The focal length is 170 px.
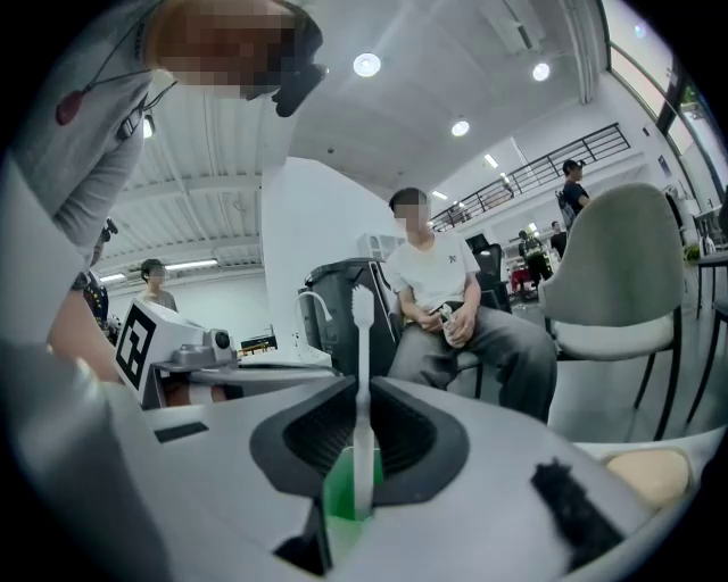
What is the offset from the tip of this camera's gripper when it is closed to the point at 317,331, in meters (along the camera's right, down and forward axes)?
(-0.419, 0.292, 1.321)

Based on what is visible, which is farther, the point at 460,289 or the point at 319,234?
the point at 319,234

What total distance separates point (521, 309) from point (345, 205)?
3.88 meters

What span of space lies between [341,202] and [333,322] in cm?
243.0

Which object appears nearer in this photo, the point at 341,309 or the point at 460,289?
the point at 460,289

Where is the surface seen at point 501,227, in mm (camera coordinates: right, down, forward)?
(4040, -1926, 4253)

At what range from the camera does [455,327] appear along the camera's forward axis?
49.0 cm

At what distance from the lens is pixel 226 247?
2.70 m

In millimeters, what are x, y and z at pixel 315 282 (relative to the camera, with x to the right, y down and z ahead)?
(-415, -72, 1342)

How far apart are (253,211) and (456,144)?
230.35 inches

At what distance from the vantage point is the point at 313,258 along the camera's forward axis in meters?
2.31

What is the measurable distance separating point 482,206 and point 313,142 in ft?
17.33

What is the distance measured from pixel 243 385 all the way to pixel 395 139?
5778 mm

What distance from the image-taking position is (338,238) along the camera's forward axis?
262.0cm

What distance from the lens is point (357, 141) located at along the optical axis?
3749mm

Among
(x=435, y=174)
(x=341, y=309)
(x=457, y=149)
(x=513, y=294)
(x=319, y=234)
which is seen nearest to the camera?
(x=341, y=309)

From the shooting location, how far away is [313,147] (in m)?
3.62

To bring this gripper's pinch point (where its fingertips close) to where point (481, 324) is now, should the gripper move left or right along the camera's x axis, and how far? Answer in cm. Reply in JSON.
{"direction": "right", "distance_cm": 36.4}

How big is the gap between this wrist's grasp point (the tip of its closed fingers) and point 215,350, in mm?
146

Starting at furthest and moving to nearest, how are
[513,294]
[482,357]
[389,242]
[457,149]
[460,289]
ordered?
[457,149] → [513,294] → [389,242] → [460,289] → [482,357]

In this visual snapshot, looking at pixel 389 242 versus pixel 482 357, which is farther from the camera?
pixel 389 242

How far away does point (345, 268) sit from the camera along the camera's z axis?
3.806ft

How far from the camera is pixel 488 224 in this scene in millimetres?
4441

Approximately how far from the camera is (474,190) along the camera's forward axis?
4737 millimetres

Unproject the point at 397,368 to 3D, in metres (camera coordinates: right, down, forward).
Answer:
(0.073, 0.189, 0.394)

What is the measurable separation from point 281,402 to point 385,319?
120.3cm

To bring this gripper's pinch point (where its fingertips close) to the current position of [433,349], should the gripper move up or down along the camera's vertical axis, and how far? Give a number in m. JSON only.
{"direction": "down", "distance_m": 0.115}
